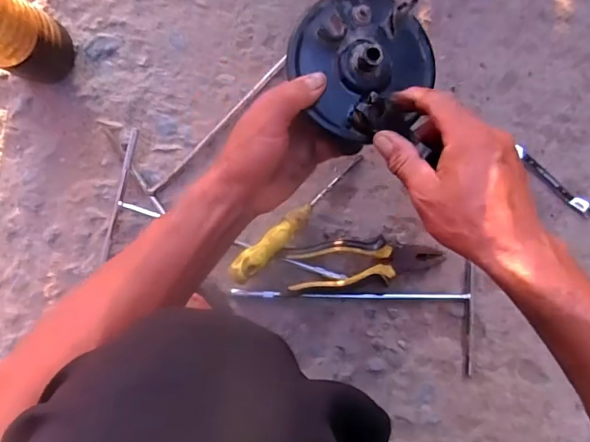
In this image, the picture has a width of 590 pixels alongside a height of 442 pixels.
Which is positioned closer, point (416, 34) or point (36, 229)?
point (416, 34)

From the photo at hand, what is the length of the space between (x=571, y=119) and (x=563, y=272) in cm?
32.7

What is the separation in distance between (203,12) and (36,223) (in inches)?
12.80

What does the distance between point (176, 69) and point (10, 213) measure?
0.882 feet

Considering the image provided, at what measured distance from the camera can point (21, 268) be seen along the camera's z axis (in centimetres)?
55.5

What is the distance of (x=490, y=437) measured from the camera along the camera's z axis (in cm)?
54.7

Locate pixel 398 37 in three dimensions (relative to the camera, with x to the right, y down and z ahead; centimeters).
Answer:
(8.7, -15.4, 37.8)

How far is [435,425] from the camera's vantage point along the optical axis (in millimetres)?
557

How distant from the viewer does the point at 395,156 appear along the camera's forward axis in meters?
0.340

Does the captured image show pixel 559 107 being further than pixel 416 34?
Yes

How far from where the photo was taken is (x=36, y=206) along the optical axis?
547 mm

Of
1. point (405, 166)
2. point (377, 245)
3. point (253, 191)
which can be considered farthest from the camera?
point (377, 245)

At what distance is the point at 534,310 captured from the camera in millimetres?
296

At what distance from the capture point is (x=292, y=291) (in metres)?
0.515

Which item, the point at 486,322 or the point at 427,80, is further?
the point at 486,322

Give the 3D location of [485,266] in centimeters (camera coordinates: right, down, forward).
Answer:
(12.9, 3.1, 30.6)

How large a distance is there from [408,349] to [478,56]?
0.364 meters

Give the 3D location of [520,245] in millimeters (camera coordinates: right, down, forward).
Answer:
(148, 16, 297)

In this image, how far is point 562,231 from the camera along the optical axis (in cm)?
53.8

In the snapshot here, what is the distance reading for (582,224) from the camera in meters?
0.537

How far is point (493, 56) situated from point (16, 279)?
636 millimetres

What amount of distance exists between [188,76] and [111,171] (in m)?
0.148

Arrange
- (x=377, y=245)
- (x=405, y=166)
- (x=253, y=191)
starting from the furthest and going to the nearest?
1. (x=377, y=245)
2. (x=253, y=191)
3. (x=405, y=166)
